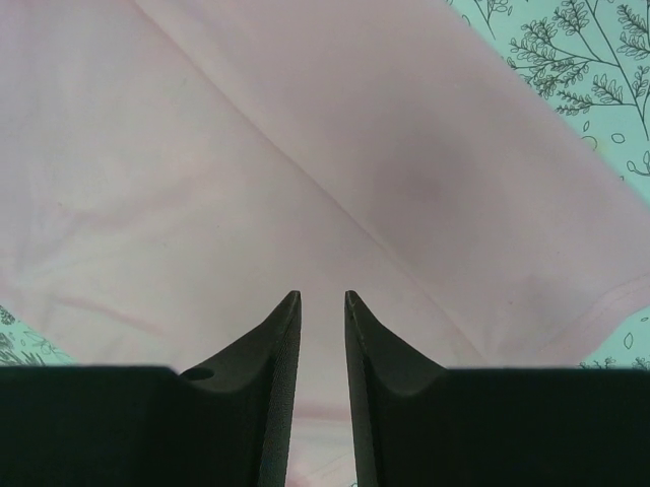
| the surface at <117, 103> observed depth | 239 mm. |
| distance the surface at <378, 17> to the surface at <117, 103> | 160 mm. |
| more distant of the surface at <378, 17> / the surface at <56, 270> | The surface at <56, 270>. |
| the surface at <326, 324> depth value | 257 mm. |
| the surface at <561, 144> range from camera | 200 mm. |
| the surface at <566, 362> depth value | 233 mm. |
